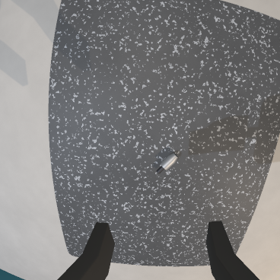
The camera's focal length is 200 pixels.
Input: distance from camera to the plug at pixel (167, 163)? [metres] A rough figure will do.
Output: approx. 0.23m
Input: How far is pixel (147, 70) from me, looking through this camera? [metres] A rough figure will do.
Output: approx. 0.21m
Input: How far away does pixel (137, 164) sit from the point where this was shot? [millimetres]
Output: approx. 247mm
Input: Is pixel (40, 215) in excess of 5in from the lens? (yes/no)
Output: yes
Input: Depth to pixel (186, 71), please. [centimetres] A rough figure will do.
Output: approx. 21cm
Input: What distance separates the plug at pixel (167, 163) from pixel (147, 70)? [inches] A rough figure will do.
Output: approx. 4in
